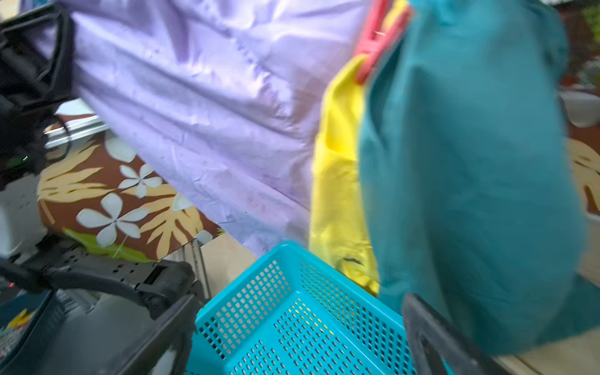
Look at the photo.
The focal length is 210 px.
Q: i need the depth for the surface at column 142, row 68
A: Around 216 mm.
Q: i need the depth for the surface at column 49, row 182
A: Around 501 mm.
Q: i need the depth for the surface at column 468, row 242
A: Around 174 mm.
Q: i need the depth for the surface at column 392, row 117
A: Around 124 mm.
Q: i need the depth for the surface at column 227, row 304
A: Around 379 mm.
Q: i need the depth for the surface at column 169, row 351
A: Around 78 mm.
